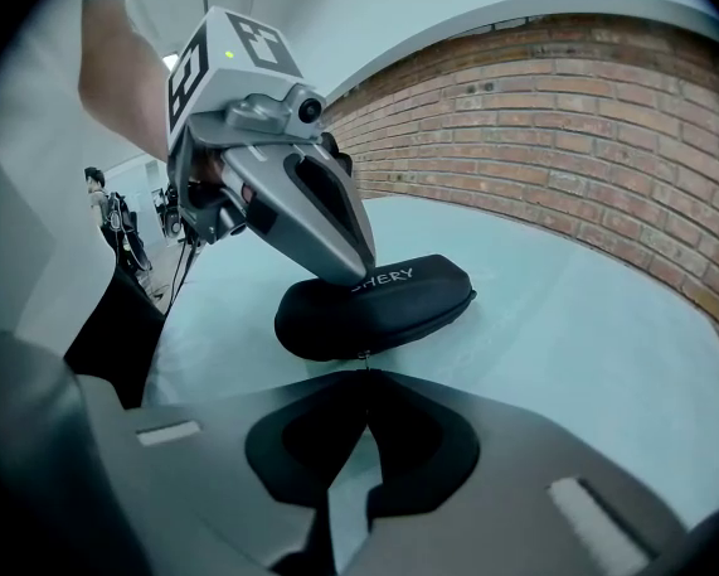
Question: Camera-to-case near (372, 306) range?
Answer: 120 mm

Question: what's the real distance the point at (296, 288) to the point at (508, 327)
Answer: 196 mm

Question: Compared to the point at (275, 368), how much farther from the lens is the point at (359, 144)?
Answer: 911 mm

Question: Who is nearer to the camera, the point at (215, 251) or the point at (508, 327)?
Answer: The point at (508, 327)

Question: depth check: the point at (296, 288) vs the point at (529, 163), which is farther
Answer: The point at (529, 163)

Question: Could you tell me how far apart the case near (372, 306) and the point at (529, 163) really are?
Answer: 682 mm

